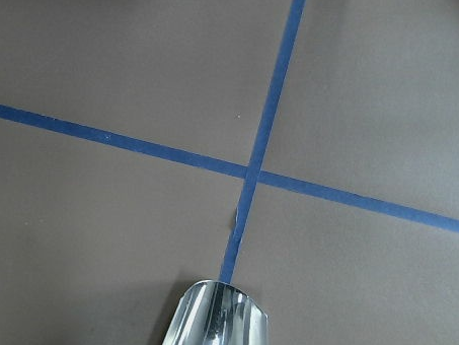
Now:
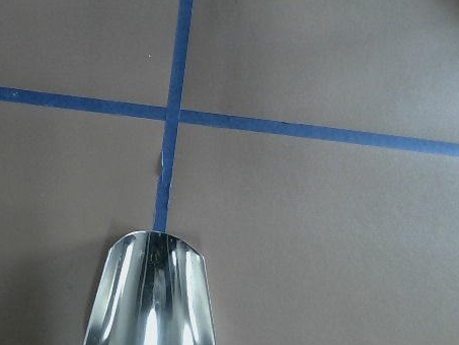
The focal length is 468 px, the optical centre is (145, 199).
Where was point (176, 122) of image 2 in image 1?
[255, 182]
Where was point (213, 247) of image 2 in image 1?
[273, 304]
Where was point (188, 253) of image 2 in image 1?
[252, 307]
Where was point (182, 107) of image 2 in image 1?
[263, 168]
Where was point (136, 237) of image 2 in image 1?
[206, 286]
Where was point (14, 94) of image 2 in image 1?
[107, 137]
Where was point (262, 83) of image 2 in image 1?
[341, 155]
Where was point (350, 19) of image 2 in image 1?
[432, 105]
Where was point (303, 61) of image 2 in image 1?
[383, 139]
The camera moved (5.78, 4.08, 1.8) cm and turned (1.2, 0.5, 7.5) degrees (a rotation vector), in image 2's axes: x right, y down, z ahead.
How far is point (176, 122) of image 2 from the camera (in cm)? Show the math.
Same point in image 1: (255, 182)
Lens distortion: small
Without the rotation = (255, 182) rotated by (-1.2, -0.5, -7.5) degrees = (248, 178)
Shift in x = 248 - 176 = 72 px
Pixels from centre = 248 - 145 = 103 px
Depth = (focal length × move right - pixels from centre × move ahead) / shift = (468 × 5.78 - 103 × 1.8) / 72 = (2705.04 - 185.4) / 72 = 2519.64 / 72 = 35.0 cm
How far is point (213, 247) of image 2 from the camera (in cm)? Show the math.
Same point in image 1: (273, 304)
Lens distortion: small
Without the rotation = (273, 304) rotated by (-1.2, -0.5, -7.5) degrees = (282, 297)
Shift in x = 282 - 213 = 69 px
Pixels from centre = 282 - 145 = 137 px
Depth = (focal length × move right - pixels from centre × move ahead) / shift = (468 × 5.78 - 137 × 1.8) / 69 = (2705.04 - 246.6) / 69 = 2458.44 / 69 = 35.6 cm
